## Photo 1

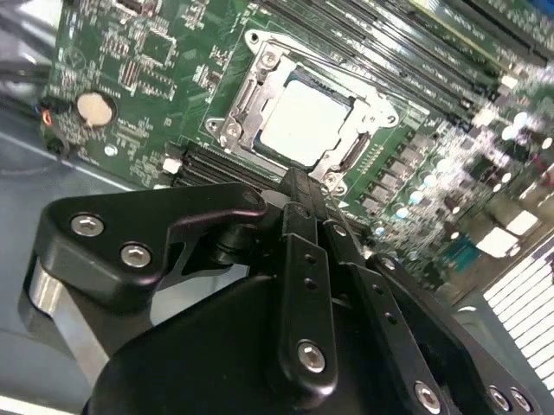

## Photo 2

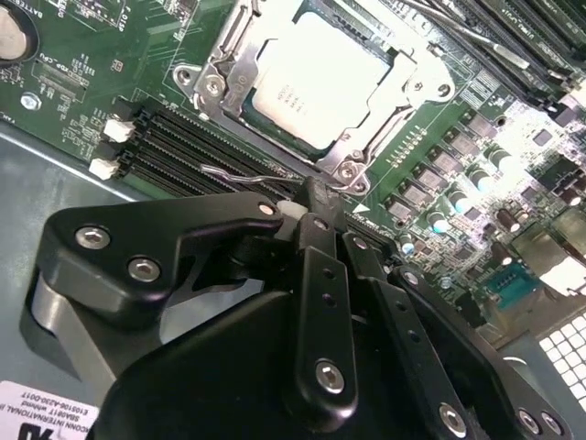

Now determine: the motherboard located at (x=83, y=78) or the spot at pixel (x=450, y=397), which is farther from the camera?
the motherboard located at (x=83, y=78)
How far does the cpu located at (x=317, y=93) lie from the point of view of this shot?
roughly 14.9 centimetres
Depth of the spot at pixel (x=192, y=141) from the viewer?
roughly 16.5 centimetres
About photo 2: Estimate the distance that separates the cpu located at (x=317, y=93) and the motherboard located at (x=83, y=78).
roughly 10.0 centimetres
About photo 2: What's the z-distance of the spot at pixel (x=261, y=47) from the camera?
roughly 14.1 centimetres
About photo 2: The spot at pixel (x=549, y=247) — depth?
roughly 17.8 centimetres
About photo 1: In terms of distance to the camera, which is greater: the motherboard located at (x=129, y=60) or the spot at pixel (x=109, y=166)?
the spot at pixel (x=109, y=166)
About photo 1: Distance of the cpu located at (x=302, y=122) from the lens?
roughly 20.5 centimetres
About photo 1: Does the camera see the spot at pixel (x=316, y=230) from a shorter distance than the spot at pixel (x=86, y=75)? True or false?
true
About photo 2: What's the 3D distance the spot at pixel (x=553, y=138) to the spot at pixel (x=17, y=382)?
roughly 22.5 centimetres
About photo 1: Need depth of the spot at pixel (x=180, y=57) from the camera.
roughly 19.5 centimetres
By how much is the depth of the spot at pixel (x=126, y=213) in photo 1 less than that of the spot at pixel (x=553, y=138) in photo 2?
8.8 centimetres
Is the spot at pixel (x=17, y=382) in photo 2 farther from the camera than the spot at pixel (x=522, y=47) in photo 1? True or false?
false
